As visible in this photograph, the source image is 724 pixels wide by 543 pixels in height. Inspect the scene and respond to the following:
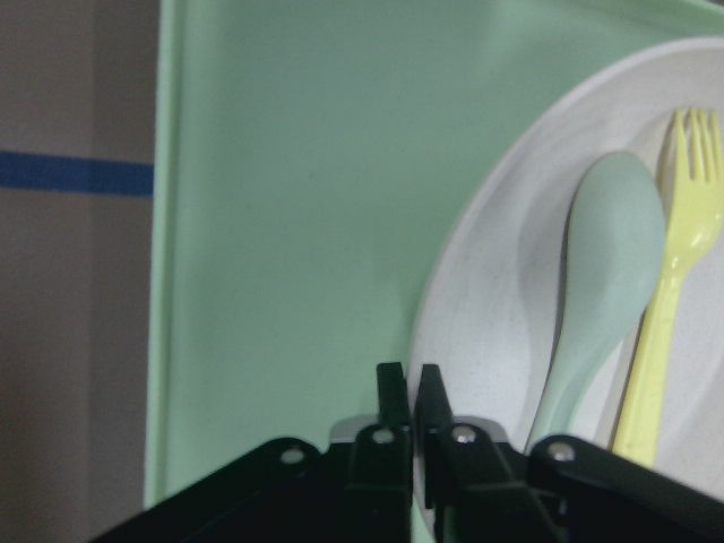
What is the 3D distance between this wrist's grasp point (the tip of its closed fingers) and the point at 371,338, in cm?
4.5

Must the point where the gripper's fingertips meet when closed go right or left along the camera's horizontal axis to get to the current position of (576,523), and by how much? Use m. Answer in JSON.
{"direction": "right", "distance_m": 0.028}

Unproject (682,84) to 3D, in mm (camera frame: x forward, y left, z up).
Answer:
(196, -116, 69)

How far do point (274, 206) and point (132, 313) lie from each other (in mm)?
57

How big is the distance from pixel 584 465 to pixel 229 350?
12.1cm

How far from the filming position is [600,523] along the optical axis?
97 millimetres

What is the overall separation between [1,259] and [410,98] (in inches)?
5.42

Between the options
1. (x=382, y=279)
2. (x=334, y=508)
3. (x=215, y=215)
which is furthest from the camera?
(x=382, y=279)

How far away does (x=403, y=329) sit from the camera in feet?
0.675

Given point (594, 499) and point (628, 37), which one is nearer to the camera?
point (594, 499)

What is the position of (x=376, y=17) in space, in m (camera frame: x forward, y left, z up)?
(0.176, -0.002, 0.084)

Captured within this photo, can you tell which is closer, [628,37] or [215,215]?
[215,215]

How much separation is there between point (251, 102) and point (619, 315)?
15.1 centimetres

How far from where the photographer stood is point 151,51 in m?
0.157

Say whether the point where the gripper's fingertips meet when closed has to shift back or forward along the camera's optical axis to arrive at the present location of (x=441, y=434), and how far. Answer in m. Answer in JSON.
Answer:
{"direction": "back", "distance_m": 0.045}

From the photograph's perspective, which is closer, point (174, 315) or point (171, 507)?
point (171, 507)

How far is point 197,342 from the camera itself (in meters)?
0.177

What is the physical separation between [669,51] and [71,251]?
0.208 meters

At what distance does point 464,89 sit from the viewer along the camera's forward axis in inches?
7.59

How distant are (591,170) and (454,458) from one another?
0.135 meters

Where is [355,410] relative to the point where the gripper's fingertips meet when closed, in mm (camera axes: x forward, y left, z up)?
(45, 17, -16)

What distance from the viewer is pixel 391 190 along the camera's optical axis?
0.626ft

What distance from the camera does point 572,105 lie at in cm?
17.8

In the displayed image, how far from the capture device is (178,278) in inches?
6.73

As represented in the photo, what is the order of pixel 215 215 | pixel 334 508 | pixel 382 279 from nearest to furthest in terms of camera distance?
pixel 334 508 → pixel 215 215 → pixel 382 279

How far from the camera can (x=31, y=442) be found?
16.4 centimetres

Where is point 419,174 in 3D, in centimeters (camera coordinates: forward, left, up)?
(19.3, -1.8, 3.5)
